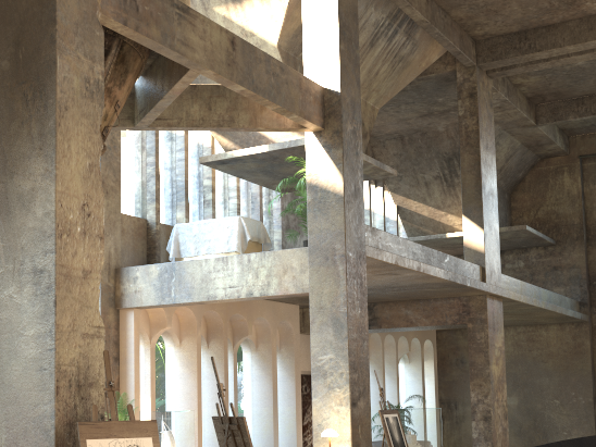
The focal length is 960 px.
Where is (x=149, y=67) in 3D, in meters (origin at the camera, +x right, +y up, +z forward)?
(-2.07, 2.16, 13.36)

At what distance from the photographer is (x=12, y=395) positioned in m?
7.62

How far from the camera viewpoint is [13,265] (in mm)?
7819

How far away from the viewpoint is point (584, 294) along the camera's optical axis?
28571mm

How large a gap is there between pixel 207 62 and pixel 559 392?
790 inches

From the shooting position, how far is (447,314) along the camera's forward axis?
68.2 feet

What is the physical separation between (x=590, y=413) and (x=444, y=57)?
1213cm

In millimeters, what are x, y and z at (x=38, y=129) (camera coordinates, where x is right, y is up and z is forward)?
(-2165, 783, 7898)

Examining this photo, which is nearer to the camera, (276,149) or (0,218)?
(0,218)

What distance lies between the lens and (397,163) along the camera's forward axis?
89.6 ft

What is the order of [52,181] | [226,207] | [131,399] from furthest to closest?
[226,207] → [131,399] → [52,181]

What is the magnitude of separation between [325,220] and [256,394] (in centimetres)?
735

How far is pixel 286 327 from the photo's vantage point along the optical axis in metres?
21.5

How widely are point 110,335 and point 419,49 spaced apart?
9.08 metres

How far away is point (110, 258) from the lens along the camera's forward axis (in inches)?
646

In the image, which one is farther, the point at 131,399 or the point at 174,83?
the point at 131,399

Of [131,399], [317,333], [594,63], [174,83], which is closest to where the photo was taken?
[174,83]

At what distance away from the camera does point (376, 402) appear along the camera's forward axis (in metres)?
25.6

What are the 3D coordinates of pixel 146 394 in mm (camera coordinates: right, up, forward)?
(-2765, -3116, 17125)

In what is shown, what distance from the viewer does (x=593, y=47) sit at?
67.7 ft

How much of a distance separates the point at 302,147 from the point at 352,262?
12.0 ft

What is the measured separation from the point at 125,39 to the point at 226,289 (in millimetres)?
5171

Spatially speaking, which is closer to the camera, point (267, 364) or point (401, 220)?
point (267, 364)
